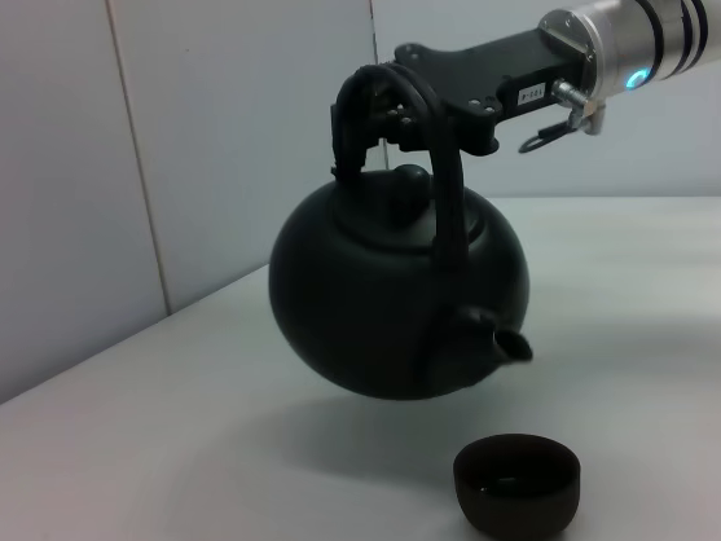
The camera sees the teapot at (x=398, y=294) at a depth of 33.0 cm.
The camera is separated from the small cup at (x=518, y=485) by 34.7 cm.
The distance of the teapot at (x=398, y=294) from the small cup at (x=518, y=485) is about 10.1 cm.
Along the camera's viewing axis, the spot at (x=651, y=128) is 82.8 cm out.
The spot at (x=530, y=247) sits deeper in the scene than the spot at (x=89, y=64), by 14.2 cm.
